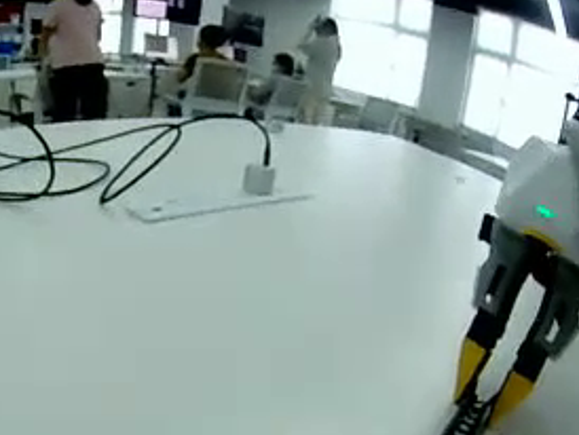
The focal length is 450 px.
How far into the scene is the spot at pixel (1,62), counting from the camera? (Unit: centimeters) Digits only.
Answer:
351.4
what is distance of the spot at pixel (546,351) to the camera
(Unit: centimeters) Digits only.
Answer:
26.9
How far from the spot at pixel (146,290) is the spot at pixel (546,351)? (Unit: centimeters) Digits only.
Answer:
30.9
Is the gap between the camera and the spot at pixel (423,307) smaller than 33 centimeters? (yes/no)
Answer:
No
Which one's nearer, the spot at pixel (146,290) or the spot at pixel (32,77)?
Answer:
spot at pixel (146,290)
